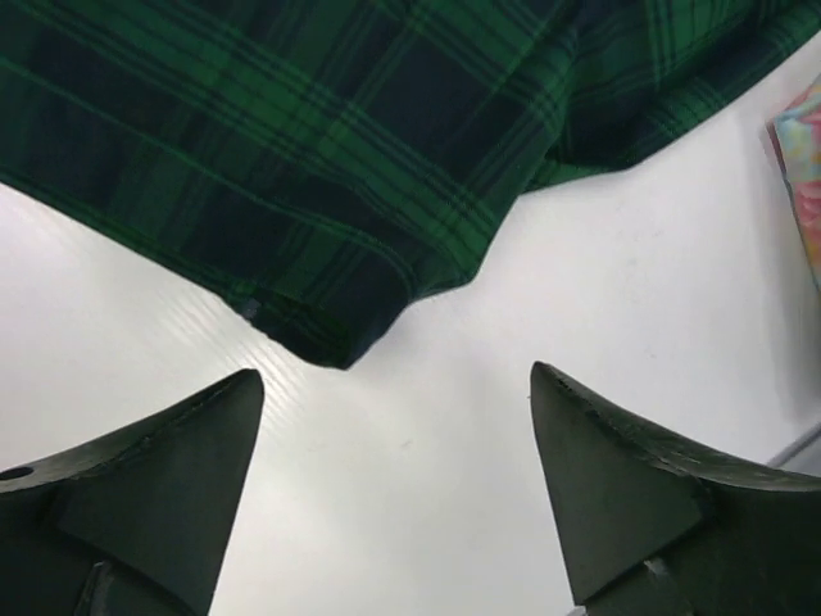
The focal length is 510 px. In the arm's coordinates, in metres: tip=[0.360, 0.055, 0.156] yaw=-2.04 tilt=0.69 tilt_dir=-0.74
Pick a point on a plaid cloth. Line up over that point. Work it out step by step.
Plaid cloth: pixel (323, 159)
Going straight down, the gripper lands at: (362, 318)
Offset right in the picture ≈ -0.013 m
Offset up in the picture ≈ 0.070 m
Picture right, in the arm's axes = (cos(yaw), sin(yaw)) = (cos(-2.04), sin(-2.04)) = (-0.452, -0.892)
Picture up, in the arm's axes = (-sin(yaw), cos(yaw)) = (0.892, -0.452)
Move = offset right · picture right + offset up · picture up = -0.013 · (-0.452, -0.892) + 0.070 · (0.892, -0.452) = (0.068, -0.020) m
New position = tip + move = (0.360, 0.055) + (0.068, -0.020) = (0.428, 0.035) m
Length of the move = √(0.068² + (-0.020)²) = 0.071 m
Lined up to begin with (within 0.02 m)? 0.071 ≥ 0.02, so no
